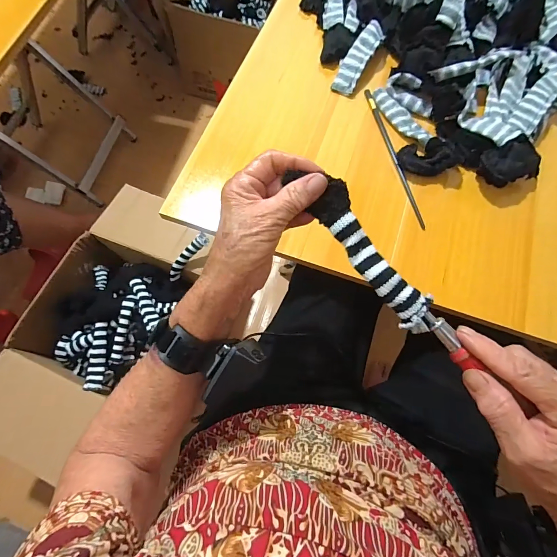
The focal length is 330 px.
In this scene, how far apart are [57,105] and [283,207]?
53.61 inches

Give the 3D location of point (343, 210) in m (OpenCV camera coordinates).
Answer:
(0.052, -0.054, 0.260)

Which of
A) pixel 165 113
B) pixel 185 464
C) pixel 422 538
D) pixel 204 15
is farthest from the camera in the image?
pixel 165 113

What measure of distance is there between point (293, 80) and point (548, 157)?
0.382 metres

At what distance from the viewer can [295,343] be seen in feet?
1.371

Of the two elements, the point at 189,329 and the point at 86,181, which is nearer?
the point at 189,329

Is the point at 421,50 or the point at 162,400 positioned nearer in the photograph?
the point at 162,400

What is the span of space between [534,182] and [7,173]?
4.478ft

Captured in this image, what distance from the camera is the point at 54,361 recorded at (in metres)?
0.669

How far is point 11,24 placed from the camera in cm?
62.4

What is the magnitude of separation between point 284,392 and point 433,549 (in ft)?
0.671

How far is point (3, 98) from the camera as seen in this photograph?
1110 millimetres

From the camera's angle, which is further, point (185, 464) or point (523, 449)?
point (185, 464)

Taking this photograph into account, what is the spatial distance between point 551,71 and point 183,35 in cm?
97.9

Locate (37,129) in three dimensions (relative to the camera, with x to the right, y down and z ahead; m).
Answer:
(-0.840, -0.521, 1.137)

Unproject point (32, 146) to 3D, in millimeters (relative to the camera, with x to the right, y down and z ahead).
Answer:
(-862, -463, 1142)

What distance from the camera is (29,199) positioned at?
38.72 inches

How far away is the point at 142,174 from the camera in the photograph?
3.487 ft

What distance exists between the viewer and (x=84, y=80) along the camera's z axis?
1227mm

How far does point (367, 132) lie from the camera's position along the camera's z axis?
46.8cm

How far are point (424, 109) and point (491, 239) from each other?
0.693 feet

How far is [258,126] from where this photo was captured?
1.545 feet

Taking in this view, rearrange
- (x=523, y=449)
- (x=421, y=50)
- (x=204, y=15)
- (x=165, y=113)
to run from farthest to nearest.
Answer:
(x=165, y=113)
(x=204, y=15)
(x=421, y=50)
(x=523, y=449)
